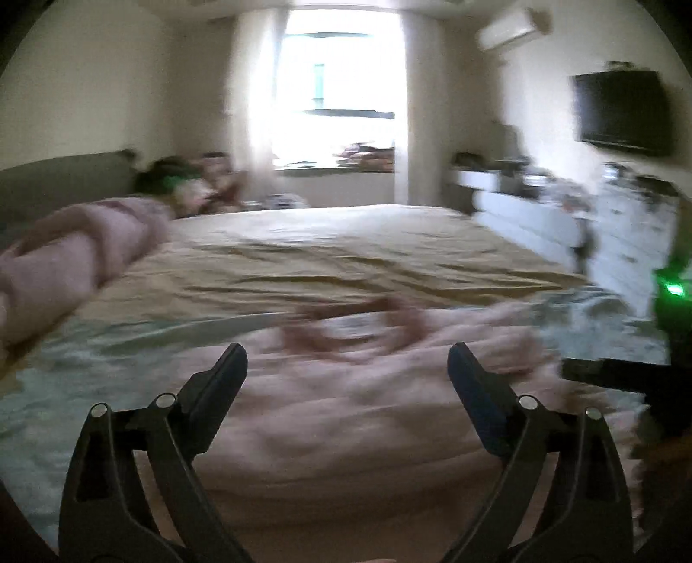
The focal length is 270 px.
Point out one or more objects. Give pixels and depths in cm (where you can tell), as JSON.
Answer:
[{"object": "tan sheet", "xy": [346, 251], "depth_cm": 78.0}, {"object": "rolled pink blanket", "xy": [74, 260]}, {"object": "large pale pink quilted coat", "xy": [346, 416], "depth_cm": 18.9}, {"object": "wall TV", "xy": [623, 113]}]

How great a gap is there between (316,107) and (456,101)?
1637mm

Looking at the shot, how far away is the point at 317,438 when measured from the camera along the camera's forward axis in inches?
6.71

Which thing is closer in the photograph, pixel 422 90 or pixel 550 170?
pixel 550 170

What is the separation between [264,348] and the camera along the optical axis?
0.347m

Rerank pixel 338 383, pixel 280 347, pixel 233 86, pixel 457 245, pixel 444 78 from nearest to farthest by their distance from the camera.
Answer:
pixel 338 383 < pixel 280 347 < pixel 457 245 < pixel 233 86 < pixel 444 78

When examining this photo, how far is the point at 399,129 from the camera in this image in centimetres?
230.6

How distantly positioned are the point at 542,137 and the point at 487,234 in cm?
145.1

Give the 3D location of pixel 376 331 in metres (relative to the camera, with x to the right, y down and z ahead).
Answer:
(0.046, 0.085, 0.399)

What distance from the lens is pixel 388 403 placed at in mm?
198

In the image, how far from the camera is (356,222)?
113.8 cm

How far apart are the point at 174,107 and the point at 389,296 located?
3.043 metres

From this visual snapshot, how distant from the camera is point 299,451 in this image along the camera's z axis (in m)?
0.161

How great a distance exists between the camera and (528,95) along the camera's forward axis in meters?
1.463

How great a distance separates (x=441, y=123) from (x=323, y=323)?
266.2 cm

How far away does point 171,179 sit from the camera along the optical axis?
142.3cm

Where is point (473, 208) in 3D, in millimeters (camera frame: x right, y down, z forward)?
(1210, -640, 2273)

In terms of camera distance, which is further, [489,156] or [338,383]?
[489,156]
